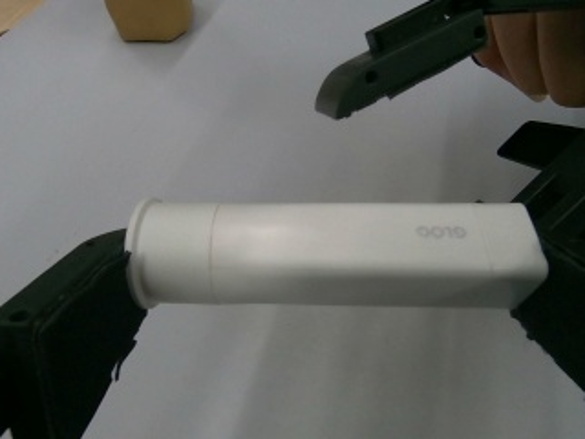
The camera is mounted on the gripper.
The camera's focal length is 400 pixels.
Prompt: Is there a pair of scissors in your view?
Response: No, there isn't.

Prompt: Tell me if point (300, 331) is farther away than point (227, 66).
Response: No.

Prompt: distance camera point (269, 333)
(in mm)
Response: Approx. 213 millimeters.

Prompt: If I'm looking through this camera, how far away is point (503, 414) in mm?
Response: Approx. 198 millimeters.

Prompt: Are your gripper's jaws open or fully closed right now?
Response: Open, around an object.

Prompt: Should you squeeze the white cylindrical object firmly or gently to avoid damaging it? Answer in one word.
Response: Gently

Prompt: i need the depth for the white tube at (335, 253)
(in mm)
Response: Approx. 76 millimeters.

